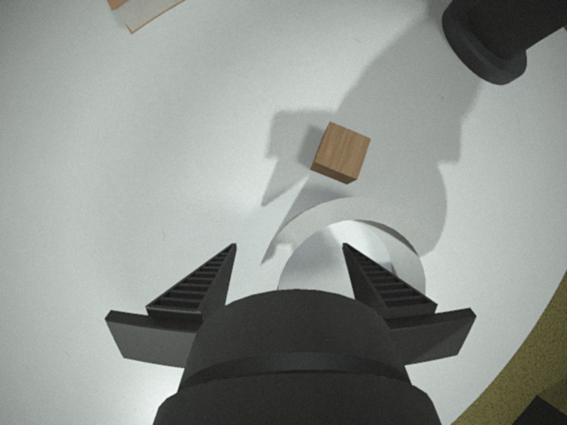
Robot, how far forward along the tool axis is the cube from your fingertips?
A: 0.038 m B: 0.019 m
B
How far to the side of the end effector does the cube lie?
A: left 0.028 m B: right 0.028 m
B
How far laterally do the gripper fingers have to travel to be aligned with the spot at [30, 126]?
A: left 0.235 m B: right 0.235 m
A
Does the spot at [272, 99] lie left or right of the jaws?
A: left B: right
A
